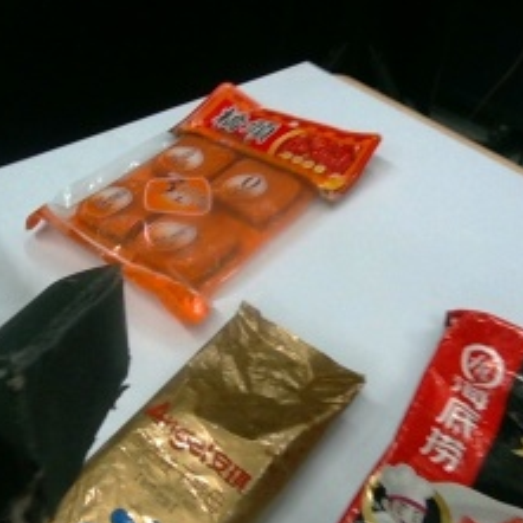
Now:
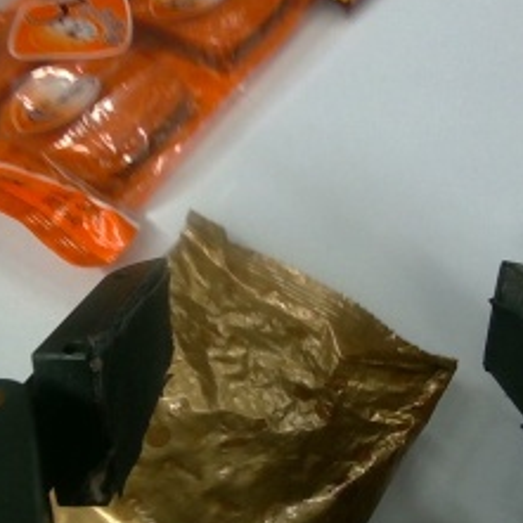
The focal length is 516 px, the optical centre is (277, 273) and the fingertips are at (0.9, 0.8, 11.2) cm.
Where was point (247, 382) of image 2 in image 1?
[266, 382]
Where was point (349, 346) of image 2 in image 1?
[316, 373]
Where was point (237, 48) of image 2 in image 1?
[268, 220]
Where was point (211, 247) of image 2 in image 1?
[251, 320]
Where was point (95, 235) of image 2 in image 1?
[190, 308]
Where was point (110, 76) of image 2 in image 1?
[200, 227]
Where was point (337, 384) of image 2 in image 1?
[309, 388]
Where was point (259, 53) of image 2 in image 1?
[280, 223]
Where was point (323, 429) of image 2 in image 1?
[301, 404]
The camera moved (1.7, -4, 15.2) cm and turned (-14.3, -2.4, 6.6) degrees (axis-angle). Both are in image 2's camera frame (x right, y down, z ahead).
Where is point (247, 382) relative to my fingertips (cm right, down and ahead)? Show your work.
In image 1: (266, 382)
Lens distortion: small
With the camera's turn undone = (266, 382) rotated by (14.3, 2.4, -6.6) degrees = (293, 251)
Shift in y = 251 - 382 = -131 px
Pixels from centre = 251 - 273 = -22 px
Depth = (focal length * move down - pixels from centre * move ahead) / shift = (516 * (-4) - (-22) * 15.2) / (-131) = (-2064 - (-334.4)) / (-131) = -1729.6 / (-131) = 13.2 cm
Right of the camera = (x - centre x) * depth / focal length = (247 - 277) * 13.2 / 516 = -0.8 cm
Down from the camera = (y - centre y) * depth / focal length = (382 - 273) * 13.2 / 516 = 2.8 cm
From the fingertips = (right, down, depth) - fingertips = (-0.8, 2.8, 13.2) - (0.9, 0.8, 11.2) = (-1.7, 2.0, 2.0) cm
Is that point where the fingertips would close? no
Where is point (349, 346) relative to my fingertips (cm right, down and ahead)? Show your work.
In image 1: (316, 373)
Lens distortion: small
With the camera's turn undone = (316, 373) rotated by (14.3, 2.4, -6.6) degrees = (341, 237)
Shift in y = 237 - 346 = -109 px
Pixels from centre = 237 - 273 = -36 px
Depth = (focal length * move down - pixels from centre * move ahead) / shift = (516 * (-4) - (-36) * 15.2) / (-109) = (-2064 - (-547.2)) / (-109) = -1516.8 / (-109) = 13.9 cm
Right of the camera = (x - centre x) * depth / focal length = (349 - 277) * 13.9 / 516 = 1.9 cm
Down from the camera = (y - centre y) * depth / focal length = (346 - 273) * 13.9 / 516 = 2.0 cm
From the fingertips = (right, down, depth) - fingertips = (1.9, 2.0, 13.9) - (0.9, 0.8, 11.2) = (1.0, 1.2, 2.7) cm
Is that point where the fingertips would close? no
